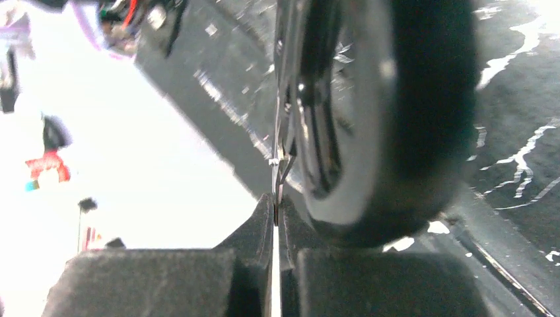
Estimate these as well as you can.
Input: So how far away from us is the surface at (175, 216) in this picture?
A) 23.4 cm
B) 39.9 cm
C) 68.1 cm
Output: B)
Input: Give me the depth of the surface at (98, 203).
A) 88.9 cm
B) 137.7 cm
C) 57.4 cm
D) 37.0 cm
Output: C)
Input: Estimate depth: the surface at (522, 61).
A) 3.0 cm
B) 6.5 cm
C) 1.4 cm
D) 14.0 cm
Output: D)
